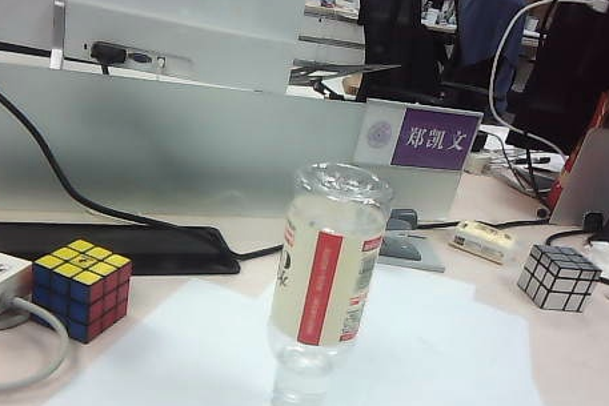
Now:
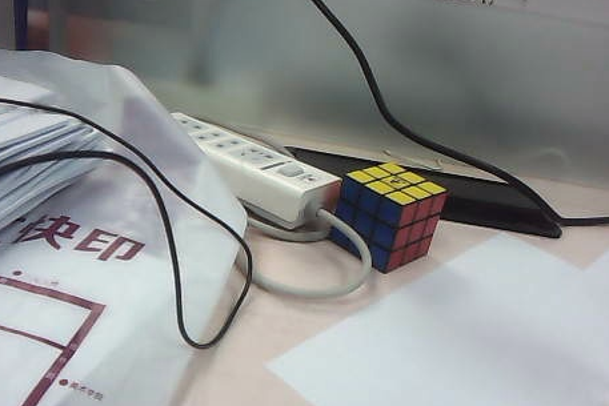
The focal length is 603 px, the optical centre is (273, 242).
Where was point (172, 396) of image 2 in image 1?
out of view
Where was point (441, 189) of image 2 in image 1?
[126, 260]
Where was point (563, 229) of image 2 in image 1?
[241, 264]
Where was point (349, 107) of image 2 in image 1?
[44, 175]
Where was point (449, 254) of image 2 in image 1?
[146, 310]
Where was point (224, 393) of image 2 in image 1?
out of view
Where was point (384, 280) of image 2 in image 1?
[86, 350]
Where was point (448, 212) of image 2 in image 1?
[146, 268]
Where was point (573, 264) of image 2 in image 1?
[249, 295]
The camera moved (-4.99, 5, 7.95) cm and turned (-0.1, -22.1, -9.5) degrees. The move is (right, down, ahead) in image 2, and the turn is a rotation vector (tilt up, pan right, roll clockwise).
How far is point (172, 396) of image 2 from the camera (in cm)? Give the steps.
In image 1: out of view, so can't triangulate
Estimated depth ≈ 30.5 cm
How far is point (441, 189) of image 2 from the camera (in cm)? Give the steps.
In image 1: (126, 260)
Lens distortion: small
With the camera's turn undone = (126, 260) rotated by (0.1, 22.1, 9.5) degrees = (360, 254)
Parallax in x = 360 - 441 = -81 px
Pixels from centre = 360 - 273 = 87 px
Depth = (focal length · move right - pixels from centre · move ahead) / parallax = (603 · (-4.99) - 87 · 7.95) / (-81) = (-3008.97 - 691.65) / (-81) = -3700.62 / (-81) = 45.7 cm
